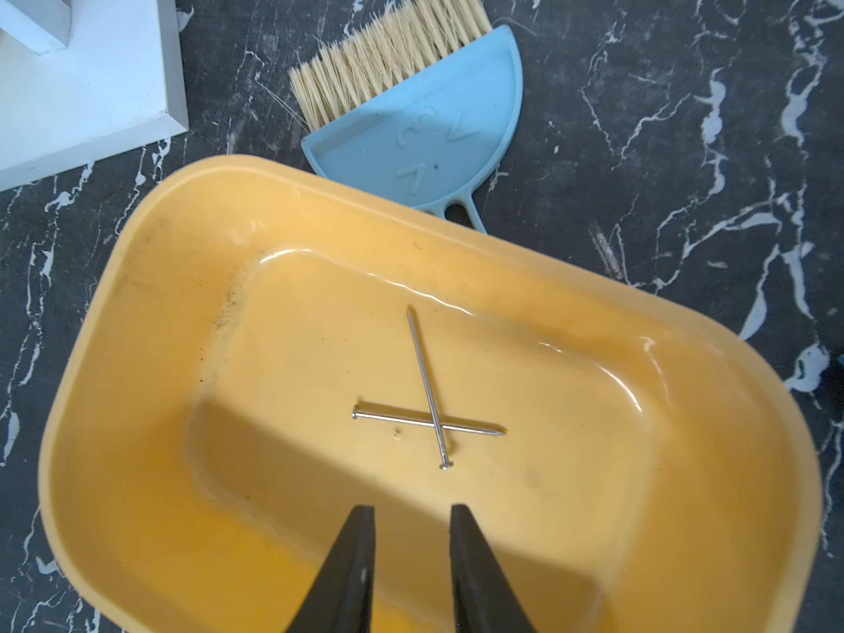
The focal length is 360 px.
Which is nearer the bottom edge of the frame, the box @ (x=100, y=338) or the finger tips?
The finger tips are closer to the bottom edge than the box @ (x=100, y=338).

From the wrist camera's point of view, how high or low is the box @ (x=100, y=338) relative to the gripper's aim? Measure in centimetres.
The TCP, moving up or down in the tool frame to center on the box, needs to go 1.8 centimeters up.

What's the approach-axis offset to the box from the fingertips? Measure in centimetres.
Projected onto the approach axis, the distance from the fingertips to the box comes to 6.1 centimeters.

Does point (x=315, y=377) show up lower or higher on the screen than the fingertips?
In the image, point (x=315, y=377) appears higher than the fingertips.

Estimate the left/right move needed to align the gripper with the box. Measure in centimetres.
The left/right gap between the gripper fingers and the box measures 12.6 centimeters to the left.

